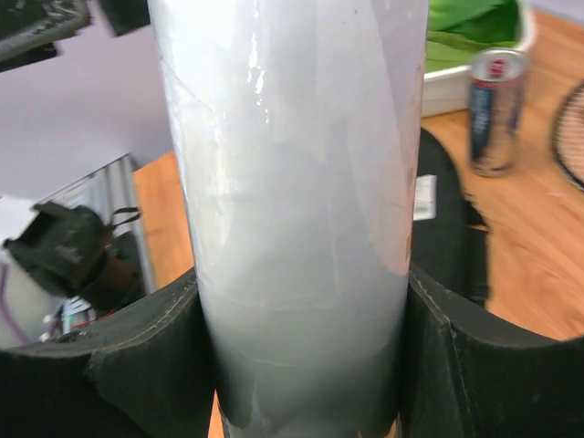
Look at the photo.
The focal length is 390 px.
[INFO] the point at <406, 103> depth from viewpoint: 73 mm
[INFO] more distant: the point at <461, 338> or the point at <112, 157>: The point at <112, 157>
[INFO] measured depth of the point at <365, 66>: 65 mm
